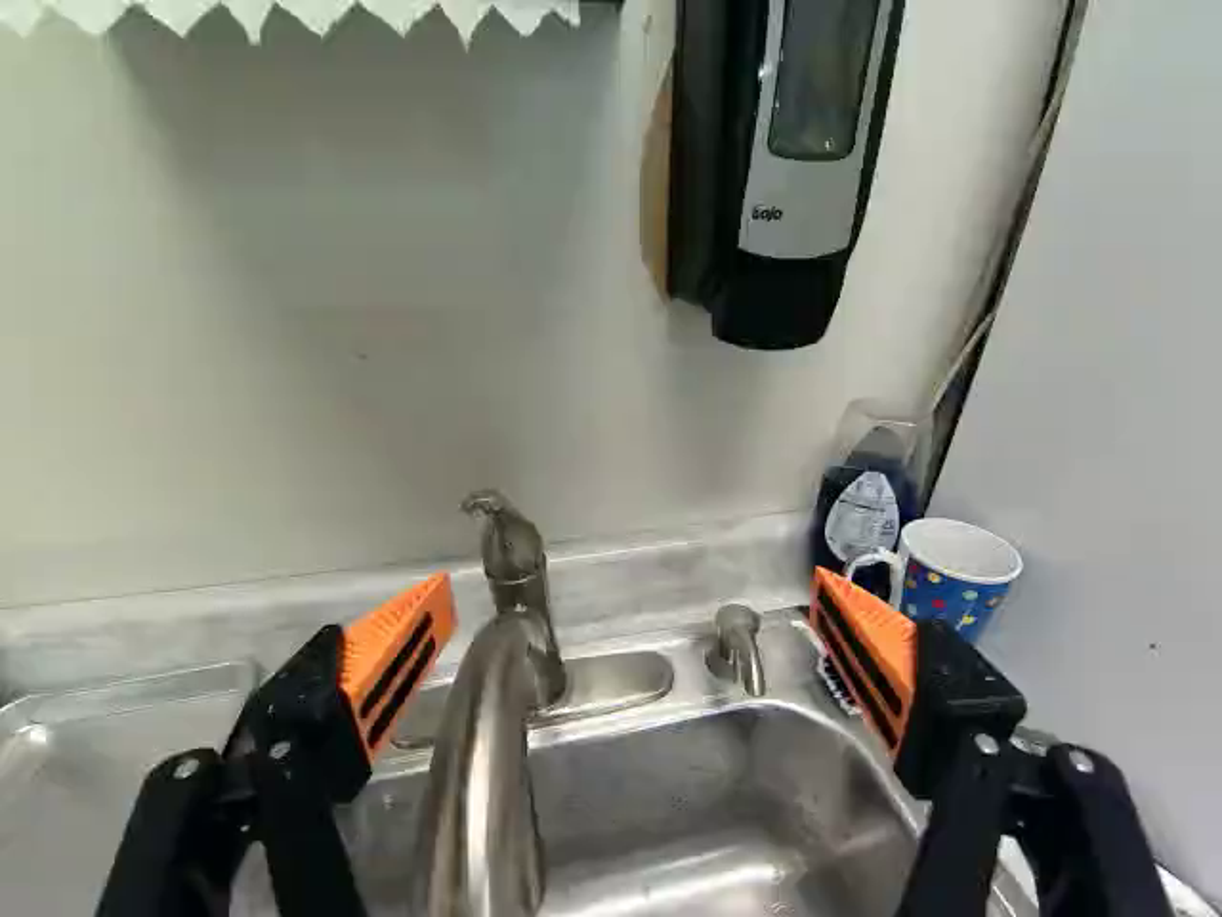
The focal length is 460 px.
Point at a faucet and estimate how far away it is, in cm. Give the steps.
Location: (739, 619)
Edges: (730, 604), (737, 680)
Size in the image = sqrt((737 - 730)^2 + (680 - 604)^2) = 76 px
Physical size ≈ 7.5 cm
Distance = focal length * physical size / size in the image = 460 * 7.5 / 76 = 45.4 cm
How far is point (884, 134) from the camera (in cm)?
34.9
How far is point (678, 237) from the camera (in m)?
0.342
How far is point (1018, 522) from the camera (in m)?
0.378
